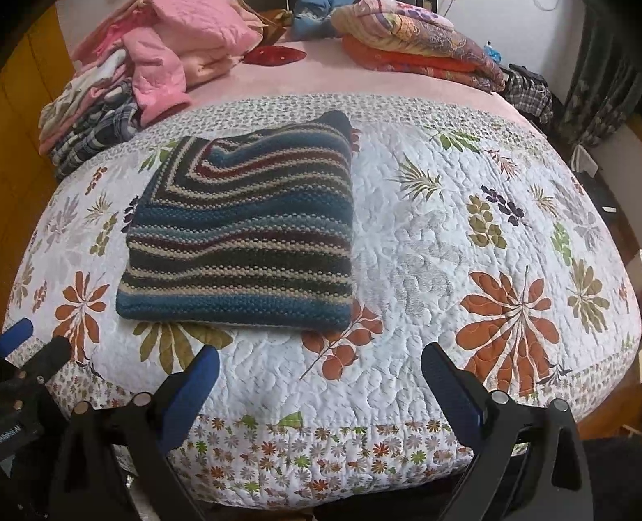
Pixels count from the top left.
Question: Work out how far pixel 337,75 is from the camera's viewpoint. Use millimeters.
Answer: 595 mm or so.

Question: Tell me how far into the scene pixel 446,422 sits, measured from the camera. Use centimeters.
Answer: Pixel 446,422 sits about 17.1 cm away.

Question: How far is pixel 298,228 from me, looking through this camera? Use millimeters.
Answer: 209 mm, roughly.

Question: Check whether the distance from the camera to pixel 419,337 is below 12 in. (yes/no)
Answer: yes

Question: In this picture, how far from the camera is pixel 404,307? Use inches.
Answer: Depth: 9.6 in.

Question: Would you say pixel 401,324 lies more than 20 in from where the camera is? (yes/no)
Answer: no

